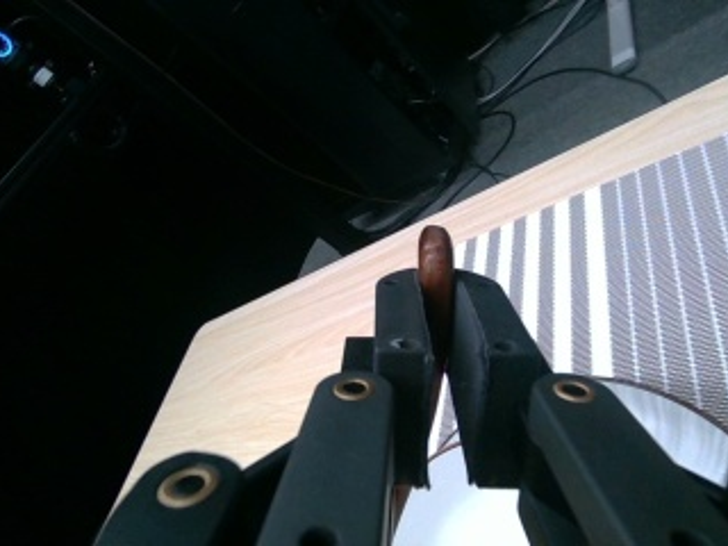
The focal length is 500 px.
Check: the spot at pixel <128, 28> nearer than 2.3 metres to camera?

yes

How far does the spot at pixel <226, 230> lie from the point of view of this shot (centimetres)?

155.0

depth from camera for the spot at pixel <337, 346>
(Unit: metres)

0.460

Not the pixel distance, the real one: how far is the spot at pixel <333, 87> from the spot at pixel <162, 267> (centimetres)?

71.5

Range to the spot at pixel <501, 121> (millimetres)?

1749

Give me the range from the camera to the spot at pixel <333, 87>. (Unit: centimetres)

147.6

